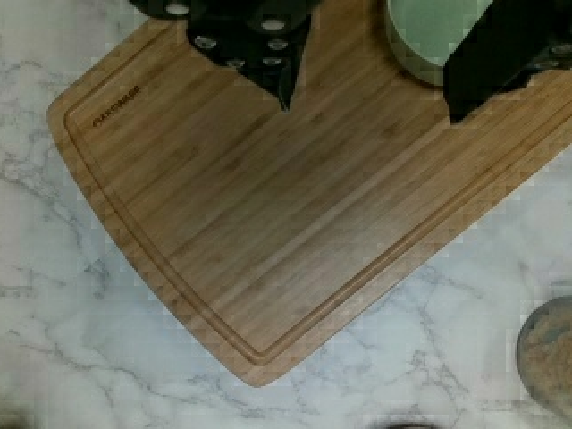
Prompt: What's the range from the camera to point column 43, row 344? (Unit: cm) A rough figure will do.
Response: about 46 cm

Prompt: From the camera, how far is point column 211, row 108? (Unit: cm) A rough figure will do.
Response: about 45 cm

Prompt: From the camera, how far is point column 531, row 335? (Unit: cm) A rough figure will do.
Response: about 42 cm

